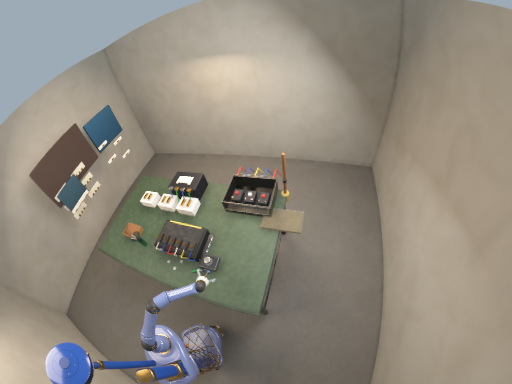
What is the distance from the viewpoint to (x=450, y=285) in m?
0.727

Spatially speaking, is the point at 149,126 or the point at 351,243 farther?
the point at 149,126

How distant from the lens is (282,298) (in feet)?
6.482

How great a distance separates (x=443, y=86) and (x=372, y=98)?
1.308m

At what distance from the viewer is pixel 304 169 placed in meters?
3.166

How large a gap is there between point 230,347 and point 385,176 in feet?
9.512

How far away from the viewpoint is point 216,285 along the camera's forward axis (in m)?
1.435

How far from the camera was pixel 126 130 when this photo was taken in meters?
3.270

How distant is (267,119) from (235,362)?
10.642 ft

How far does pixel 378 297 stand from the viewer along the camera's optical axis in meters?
1.746

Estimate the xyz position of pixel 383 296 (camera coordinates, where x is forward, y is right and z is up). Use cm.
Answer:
(172.9, 147.8, -121.1)

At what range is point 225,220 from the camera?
1824mm

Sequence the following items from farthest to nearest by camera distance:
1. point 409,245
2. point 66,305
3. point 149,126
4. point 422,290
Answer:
1. point 149,126
2. point 66,305
3. point 409,245
4. point 422,290

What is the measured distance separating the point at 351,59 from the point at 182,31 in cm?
224.7

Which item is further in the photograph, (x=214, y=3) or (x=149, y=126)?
(x=149, y=126)

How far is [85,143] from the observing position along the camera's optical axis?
6.407ft

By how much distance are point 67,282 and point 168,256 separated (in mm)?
2675

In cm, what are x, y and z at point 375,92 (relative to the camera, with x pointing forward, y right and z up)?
(203.1, 156.9, 130.6)

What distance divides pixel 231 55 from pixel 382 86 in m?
2.023

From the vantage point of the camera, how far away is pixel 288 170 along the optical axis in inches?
126.04

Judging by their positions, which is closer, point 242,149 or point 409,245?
point 409,245

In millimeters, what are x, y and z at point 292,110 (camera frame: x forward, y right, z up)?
(2644, 525, 1173)

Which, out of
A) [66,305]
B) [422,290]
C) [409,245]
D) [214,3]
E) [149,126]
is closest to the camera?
[422,290]
